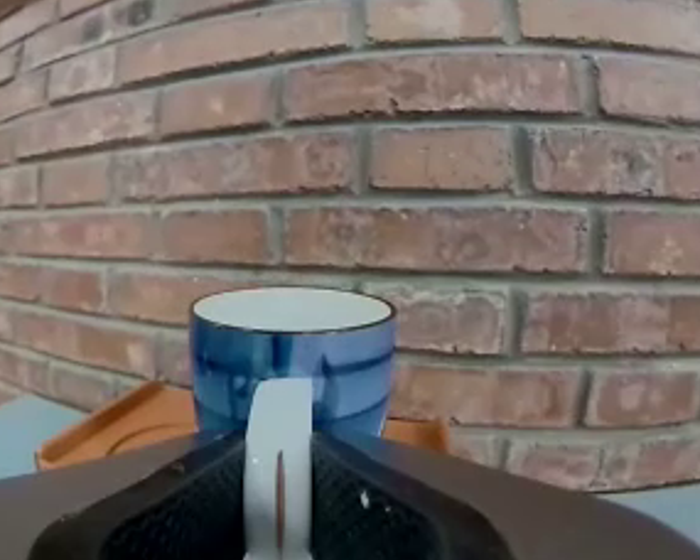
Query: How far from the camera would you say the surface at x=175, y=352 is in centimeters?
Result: 31.5 centimeters.
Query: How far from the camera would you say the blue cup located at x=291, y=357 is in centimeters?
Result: 11.0 centimeters.
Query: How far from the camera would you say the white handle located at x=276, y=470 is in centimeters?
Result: 9.6 centimeters.
